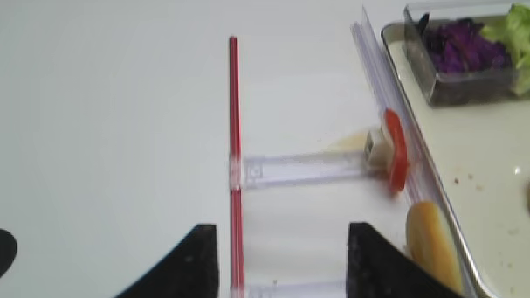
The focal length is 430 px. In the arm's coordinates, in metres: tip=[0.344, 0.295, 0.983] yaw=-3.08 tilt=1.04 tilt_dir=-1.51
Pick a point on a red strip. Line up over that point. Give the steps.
Red strip: at (233, 192)
Where the gripper would land: below the picture
Offset right in the picture ~ -0.045 m
Offset up in the picture ~ 0.171 m
Picture right, in the arm's axes = (cos(yaw), sin(yaw)) = (cos(-3.08), sin(-3.08)) = (-0.998, -0.062)
Picture up, in the arm's axes = (-sin(yaw), cos(yaw)) = (0.062, -0.998)
Move = offset right * picture right + offset up * picture up = -0.045 * (-0.998, -0.062) + 0.171 * (0.062, -0.998) = (0.056, -0.168) m
Goal = tip + move = (0.344, 0.295) + (0.056, -0.168) = (0.400, 0.127) m
Distance to move = sqrt(0.056**2 + (-0.168)**2) = 0.177 m
Already lined up (within 0.02 m)? 0.177 >= 0.02, so no
